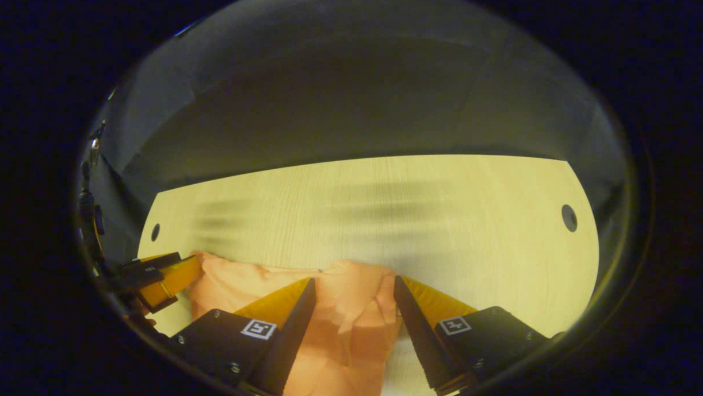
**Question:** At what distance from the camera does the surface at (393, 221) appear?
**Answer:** It's roughly 21.8 cm from the lens.

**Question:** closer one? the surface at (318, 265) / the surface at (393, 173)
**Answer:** Pretty sure it's the surface at (318, 265).

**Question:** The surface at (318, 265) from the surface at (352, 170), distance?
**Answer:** Estimated: 16.0 cm.

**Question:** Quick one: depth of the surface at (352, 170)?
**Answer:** Around 27.3 cm.

